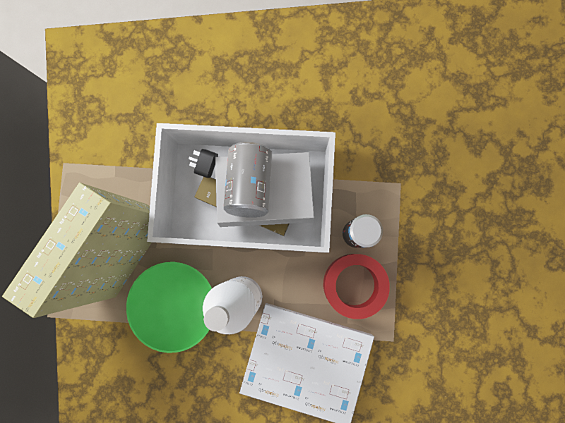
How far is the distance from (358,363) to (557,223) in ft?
1.492

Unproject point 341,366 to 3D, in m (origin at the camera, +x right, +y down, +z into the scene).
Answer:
(0.105, 0.278, 0.863)

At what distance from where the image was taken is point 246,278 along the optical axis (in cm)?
87.9

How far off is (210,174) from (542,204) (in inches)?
24.35

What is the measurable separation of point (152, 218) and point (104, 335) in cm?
27.2

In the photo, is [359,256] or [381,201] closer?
[359,256]

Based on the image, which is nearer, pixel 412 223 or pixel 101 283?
pixel 101 283

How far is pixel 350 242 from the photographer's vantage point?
829 mm

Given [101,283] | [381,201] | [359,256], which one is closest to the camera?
[101,283]

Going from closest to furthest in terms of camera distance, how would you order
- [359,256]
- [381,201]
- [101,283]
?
[101,283], [359,256], [381,201]

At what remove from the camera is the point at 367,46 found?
94.0 cm

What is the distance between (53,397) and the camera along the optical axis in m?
1.171

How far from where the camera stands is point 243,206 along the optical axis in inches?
29.73

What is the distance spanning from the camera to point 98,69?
0.950 metres

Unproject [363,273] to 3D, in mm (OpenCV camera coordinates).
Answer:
(151, 115, 903)

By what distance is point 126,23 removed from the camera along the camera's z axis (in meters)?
0.956

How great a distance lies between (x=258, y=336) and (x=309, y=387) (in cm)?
12.8

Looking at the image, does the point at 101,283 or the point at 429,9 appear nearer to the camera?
the point at 101,283

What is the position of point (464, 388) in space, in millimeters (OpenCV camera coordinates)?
(332, 323, 882)

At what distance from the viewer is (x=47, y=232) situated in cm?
63.2

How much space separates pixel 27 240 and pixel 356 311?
77.2 centimetres

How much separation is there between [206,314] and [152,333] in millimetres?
329

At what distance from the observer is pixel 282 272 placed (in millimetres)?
907
